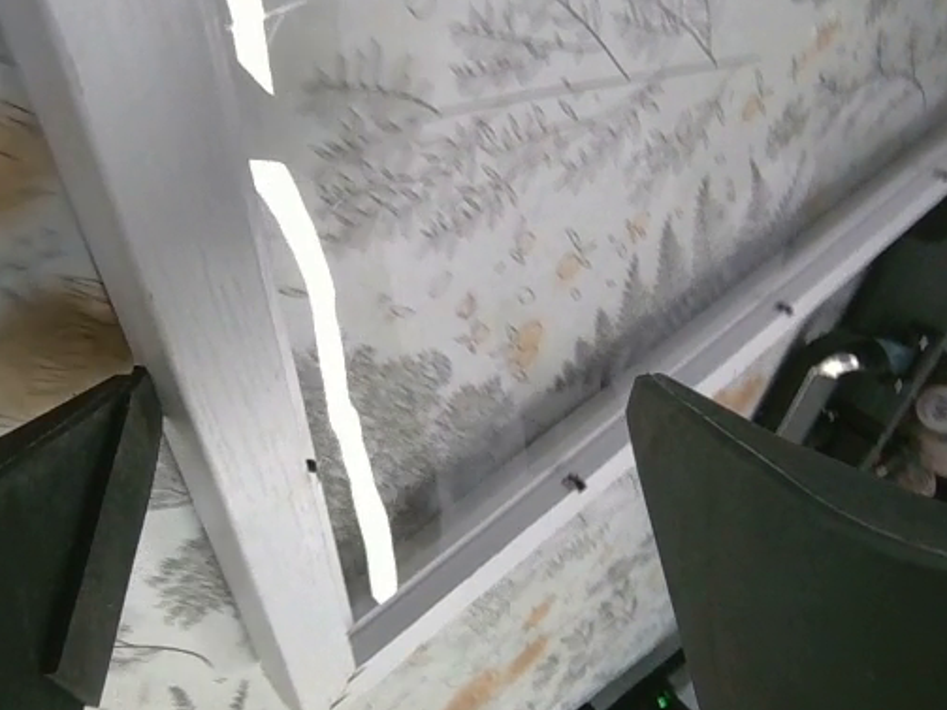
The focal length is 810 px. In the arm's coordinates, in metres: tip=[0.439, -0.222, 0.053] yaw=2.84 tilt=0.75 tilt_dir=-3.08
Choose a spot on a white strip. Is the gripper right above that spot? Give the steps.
White strip: pixel (273, 181)
Spot straight below the gripper: (287, 294)
Error right in the image: about -0.001 m
Error up in the image: about 0.027 m
Image right, in the arm's axes = (cos(yaw), sin(yaw)) = (cos(2.84), sin(2.84)) = (-0.955, 0.297)
Image up, in the arm's axes = (-sin(yaw), cos(yaw)) = (-0.297, -0.955)
Move = error right * image right + error up * image up = -0.001 * (-0.955, 0.297) + 0.027 * (-0.297, -0.955) = (-0.007, -0.026) m
New position = tip + move = (0.439, -0.222) + (-0.007, -0.026) = (0.432, -0.248) m
Length of the move = sqrt((-0.007)^2 + (-0.026)^2) = 0.027 m
Lined up (within 0.02 m)? 0.027 >= 0.02, so no
